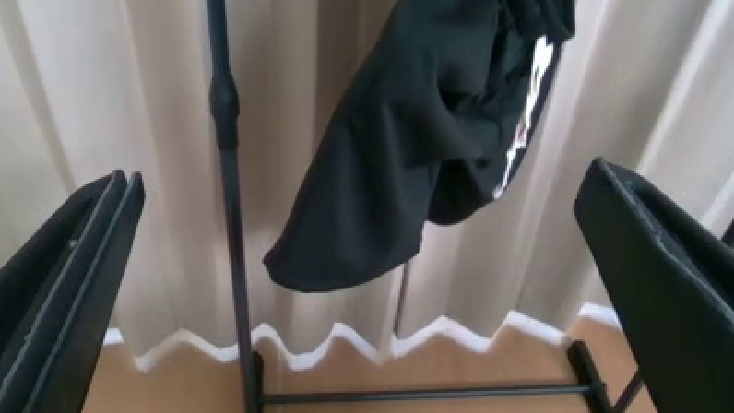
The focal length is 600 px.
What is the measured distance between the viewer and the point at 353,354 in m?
1.45

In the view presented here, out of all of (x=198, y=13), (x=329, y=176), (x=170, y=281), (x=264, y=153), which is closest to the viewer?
(x=329, y=176)

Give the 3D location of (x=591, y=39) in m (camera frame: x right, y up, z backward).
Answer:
(0.373, 0.282, -1.053)

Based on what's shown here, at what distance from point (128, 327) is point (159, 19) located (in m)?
0.76

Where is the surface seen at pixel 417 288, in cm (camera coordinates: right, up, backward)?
(10.7, -17.9, -134.2)

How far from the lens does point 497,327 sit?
1500 mm

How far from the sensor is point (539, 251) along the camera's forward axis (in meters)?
1.41

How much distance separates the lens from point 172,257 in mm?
1229

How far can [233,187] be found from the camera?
2.651 ft

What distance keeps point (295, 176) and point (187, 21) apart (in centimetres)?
33.5

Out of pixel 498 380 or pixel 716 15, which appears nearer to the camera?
pixel 716 15

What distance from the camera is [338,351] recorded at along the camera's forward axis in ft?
4.78

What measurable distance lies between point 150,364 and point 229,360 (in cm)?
18.7

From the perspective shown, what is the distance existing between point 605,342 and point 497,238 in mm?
494

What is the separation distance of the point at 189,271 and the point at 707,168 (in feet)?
3.51

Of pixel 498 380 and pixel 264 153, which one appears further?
pixel 498 380

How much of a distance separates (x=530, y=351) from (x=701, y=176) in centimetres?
54.8

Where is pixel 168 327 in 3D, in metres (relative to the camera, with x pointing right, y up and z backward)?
(-0.470, -0.284, -1.390)

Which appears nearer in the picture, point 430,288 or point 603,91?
point 603,91

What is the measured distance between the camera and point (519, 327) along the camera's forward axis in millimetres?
1559

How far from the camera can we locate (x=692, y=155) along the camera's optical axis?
125.4cm

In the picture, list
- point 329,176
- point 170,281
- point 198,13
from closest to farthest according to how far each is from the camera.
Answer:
point 329,176, point 198,13, point 170,281

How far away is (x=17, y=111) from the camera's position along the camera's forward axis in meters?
0.99
